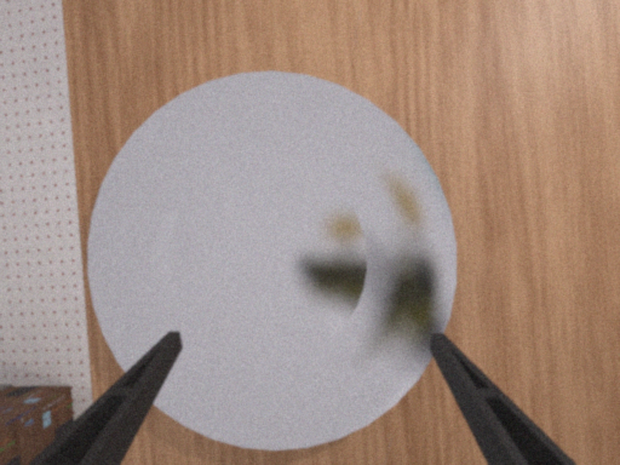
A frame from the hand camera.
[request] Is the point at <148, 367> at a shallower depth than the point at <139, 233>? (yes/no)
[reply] yes
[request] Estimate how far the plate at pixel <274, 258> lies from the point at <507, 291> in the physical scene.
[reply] 6.6 inches
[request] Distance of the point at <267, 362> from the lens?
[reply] 8.6 inches
